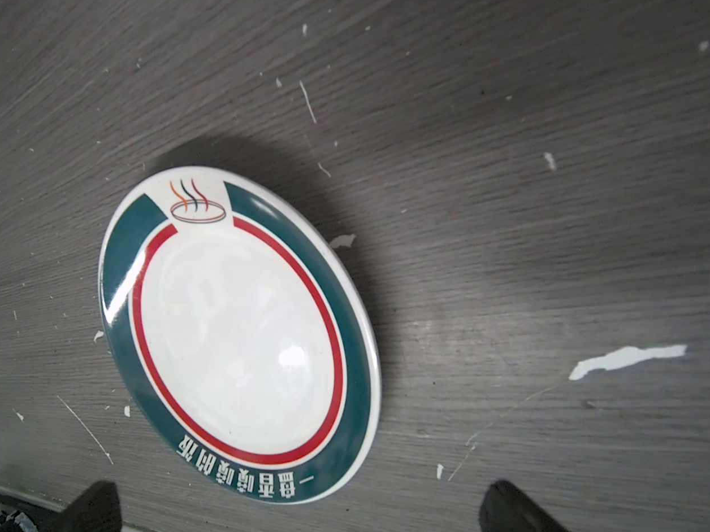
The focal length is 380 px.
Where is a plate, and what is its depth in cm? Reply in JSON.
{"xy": [239, 331], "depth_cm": 20.9}
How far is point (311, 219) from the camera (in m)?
0.17
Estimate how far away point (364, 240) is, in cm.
16.5
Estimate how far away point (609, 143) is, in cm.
11.8
